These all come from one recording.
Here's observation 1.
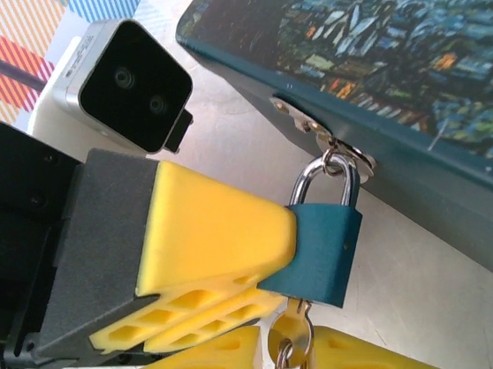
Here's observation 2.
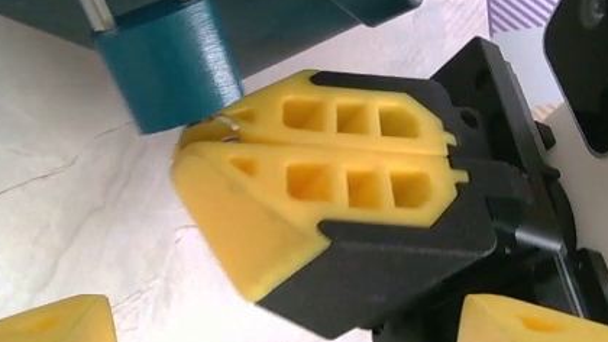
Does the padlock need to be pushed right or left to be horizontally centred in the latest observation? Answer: right
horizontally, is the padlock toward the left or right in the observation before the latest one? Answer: right
